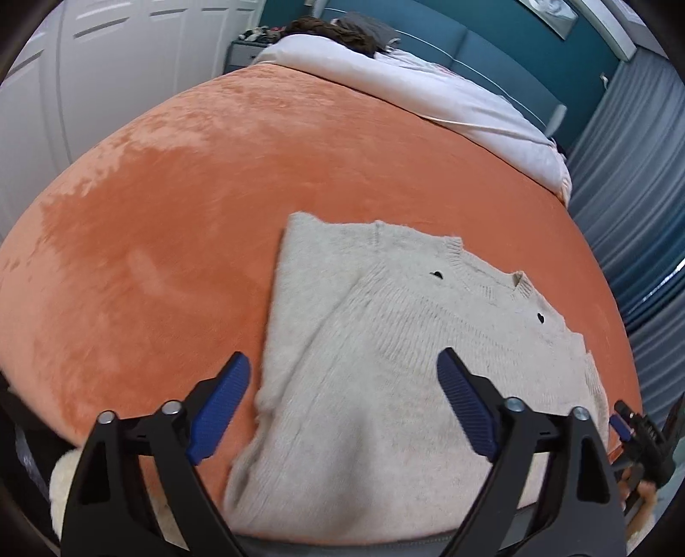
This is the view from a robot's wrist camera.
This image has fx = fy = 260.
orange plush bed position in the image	x=171, y=223
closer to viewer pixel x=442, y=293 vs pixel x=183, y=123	pixel x=442, y=293
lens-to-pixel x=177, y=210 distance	0.23 metres
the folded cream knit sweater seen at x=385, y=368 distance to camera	0.19 metres
